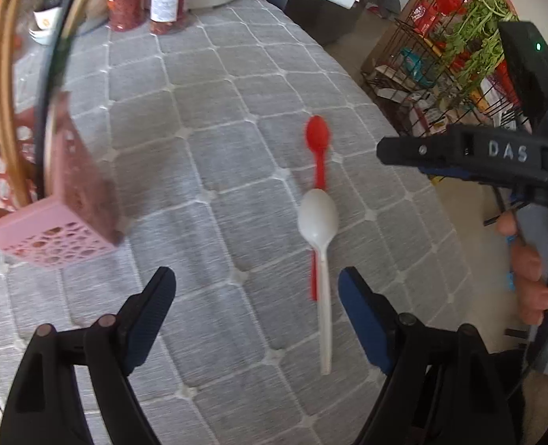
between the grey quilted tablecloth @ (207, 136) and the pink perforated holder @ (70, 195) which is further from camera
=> the grey quilted tablecloth
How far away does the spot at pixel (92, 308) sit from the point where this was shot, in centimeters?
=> around 13.7 centimeters
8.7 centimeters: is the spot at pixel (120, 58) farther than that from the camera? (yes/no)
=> yes
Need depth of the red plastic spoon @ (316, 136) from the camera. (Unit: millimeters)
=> around 240 millimeters
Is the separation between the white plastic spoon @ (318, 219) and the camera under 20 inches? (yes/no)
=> yes
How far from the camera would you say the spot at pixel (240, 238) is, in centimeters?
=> around 19.0 centimeters
